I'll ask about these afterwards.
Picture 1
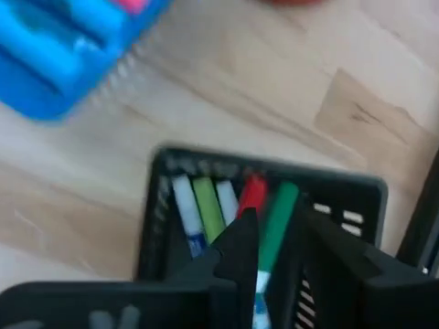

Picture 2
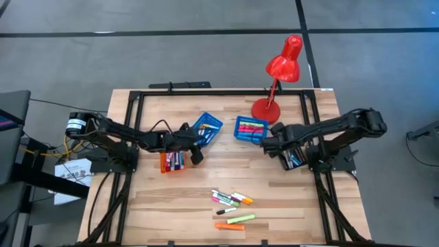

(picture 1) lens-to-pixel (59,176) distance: 0.160 metres
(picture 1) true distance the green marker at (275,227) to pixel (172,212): 0.057 metres
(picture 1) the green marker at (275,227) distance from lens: 0.149 metres
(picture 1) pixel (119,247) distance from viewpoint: 0.167 metres
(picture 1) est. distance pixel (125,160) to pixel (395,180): 0.182 metres
